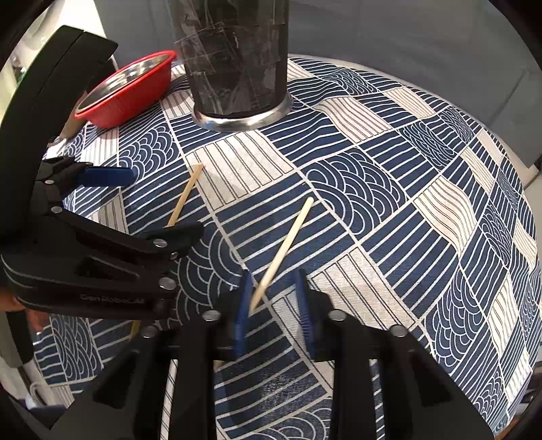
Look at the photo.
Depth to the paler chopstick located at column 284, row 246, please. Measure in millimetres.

139

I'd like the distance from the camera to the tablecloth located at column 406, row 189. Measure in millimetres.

159

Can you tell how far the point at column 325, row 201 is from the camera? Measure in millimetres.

154

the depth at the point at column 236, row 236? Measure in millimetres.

143

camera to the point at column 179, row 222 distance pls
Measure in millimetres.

149

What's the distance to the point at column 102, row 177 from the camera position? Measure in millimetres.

134

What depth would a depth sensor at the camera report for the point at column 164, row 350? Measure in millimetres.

63

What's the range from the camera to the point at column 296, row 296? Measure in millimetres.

123

